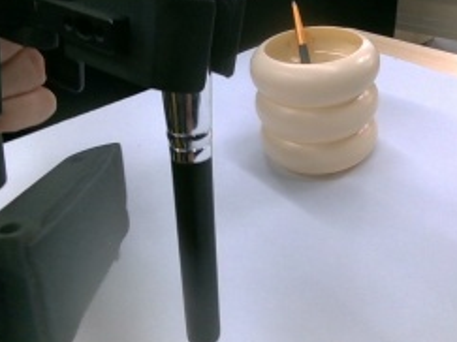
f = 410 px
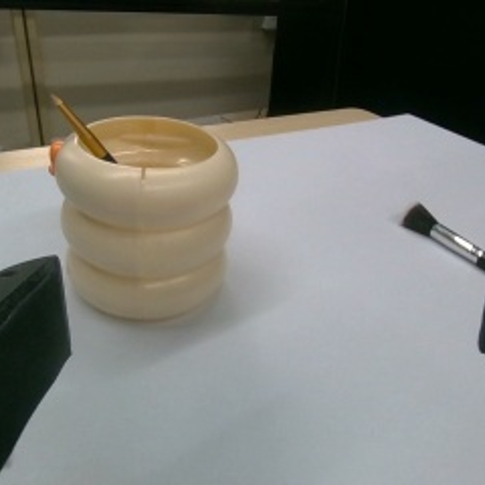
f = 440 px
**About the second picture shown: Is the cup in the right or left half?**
left

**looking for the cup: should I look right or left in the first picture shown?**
right

